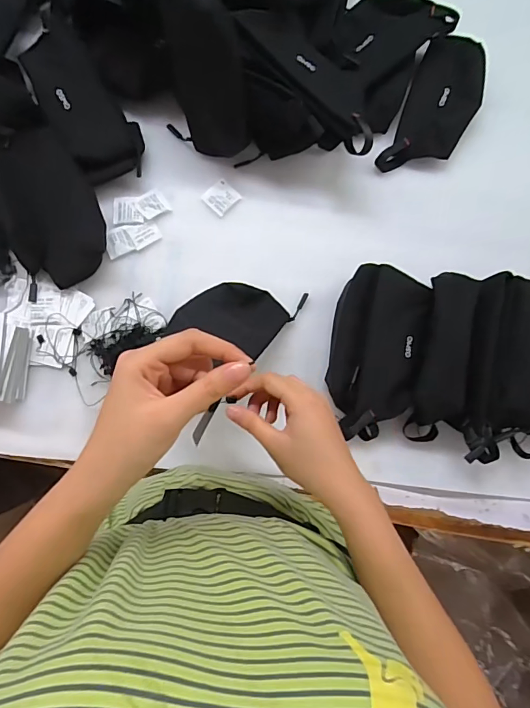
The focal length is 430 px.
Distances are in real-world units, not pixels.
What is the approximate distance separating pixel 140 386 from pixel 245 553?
0.14 m

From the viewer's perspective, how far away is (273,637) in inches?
9.09

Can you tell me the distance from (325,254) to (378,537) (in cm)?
37.2

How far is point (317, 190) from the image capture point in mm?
598

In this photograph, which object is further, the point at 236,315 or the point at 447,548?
the point at 447,548

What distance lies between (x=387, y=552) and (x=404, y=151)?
0.51 m

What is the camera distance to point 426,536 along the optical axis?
106.2 centimetres

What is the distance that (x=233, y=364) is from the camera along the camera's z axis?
0.916 feet

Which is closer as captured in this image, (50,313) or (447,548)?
(50,313)

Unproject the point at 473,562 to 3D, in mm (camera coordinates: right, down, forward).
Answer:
(488, 486, 1009)

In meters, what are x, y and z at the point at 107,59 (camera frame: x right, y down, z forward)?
(-0.204, -0.382, 0.560)

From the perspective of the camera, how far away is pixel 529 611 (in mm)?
1095

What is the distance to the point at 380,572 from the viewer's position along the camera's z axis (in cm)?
33.8

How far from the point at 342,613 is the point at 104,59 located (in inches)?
26.38

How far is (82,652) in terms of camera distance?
197mm

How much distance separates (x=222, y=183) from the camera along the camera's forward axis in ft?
1.95

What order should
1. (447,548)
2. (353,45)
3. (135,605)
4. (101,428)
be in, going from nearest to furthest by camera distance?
(135,605) → (101,428) → (353,45) → (447,548)

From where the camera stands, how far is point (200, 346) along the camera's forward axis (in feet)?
0.92

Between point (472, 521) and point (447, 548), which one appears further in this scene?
point (447, 548)

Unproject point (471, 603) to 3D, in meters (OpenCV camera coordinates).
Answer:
(0.488, 0.588, 1.019)

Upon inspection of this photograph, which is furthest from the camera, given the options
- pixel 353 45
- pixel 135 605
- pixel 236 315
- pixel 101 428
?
pixel 353 45

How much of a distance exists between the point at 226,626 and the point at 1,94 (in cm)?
63.1

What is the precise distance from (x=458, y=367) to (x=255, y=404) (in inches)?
9.73
